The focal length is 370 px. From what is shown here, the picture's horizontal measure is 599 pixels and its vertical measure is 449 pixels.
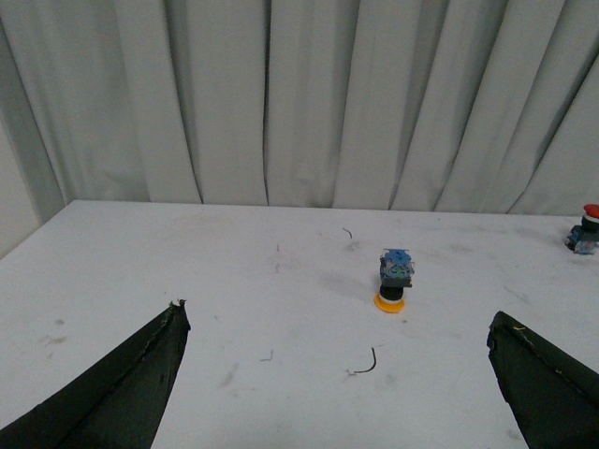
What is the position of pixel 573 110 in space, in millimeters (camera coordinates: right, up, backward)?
(422, 183, -571)

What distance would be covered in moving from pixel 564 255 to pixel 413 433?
436 mm

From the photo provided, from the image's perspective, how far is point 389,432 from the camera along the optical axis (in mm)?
334

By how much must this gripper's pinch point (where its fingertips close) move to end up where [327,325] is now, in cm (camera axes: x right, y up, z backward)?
(2.4, -9.3, -34.1)

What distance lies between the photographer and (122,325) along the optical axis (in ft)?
1.406

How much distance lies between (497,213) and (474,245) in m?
0.137

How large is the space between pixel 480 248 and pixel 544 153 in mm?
198

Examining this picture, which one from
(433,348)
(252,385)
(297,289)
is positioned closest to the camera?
(252,385)

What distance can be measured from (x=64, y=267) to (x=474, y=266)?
594 mm

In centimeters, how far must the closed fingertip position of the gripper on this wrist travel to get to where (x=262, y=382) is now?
30.3

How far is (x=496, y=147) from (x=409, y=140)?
138 millimetres

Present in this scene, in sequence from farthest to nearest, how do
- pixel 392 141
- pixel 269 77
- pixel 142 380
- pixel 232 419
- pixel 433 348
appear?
1. pixel 392 141
2. pixel 269 77
3. pixel 433 348
4. pixel 232 419
5. pixel 142 380

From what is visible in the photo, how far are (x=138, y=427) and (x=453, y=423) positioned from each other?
0.349 m

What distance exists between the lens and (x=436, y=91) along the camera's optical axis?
55.2 cm

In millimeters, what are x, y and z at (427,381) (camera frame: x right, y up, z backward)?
(131, -156, -382)

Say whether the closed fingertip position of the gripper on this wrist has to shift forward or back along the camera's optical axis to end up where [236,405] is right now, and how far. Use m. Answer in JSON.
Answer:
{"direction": "forward", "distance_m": 0.247}

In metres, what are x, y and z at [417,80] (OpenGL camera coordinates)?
(0.176, 0.221, -0.553)

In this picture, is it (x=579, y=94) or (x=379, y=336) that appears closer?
(x=379, y=336)

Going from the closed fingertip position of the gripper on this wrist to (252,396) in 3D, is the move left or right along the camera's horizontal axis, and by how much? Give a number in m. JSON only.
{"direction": "left", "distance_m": 0.055}

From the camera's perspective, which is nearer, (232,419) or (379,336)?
(232,419)

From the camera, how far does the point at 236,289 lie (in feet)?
1.614

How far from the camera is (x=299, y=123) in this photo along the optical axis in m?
0.586

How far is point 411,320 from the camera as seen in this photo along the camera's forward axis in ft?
1.500

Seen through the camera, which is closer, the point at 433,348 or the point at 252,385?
the point at 252,385

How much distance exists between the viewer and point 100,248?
1.835 ft

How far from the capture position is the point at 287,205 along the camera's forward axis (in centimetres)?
69.0

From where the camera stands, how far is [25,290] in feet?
1.553
